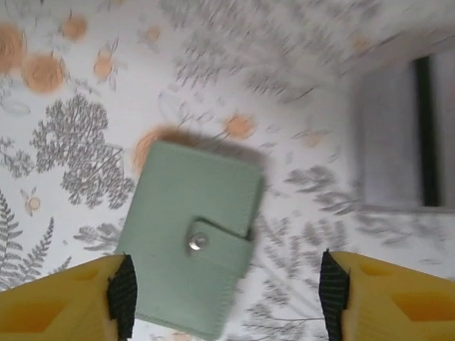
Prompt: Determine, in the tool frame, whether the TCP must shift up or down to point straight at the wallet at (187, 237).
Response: down

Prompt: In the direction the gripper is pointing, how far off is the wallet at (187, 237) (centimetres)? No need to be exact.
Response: about 12 centimetres

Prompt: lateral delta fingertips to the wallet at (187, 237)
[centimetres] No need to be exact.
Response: 2 centimetres left

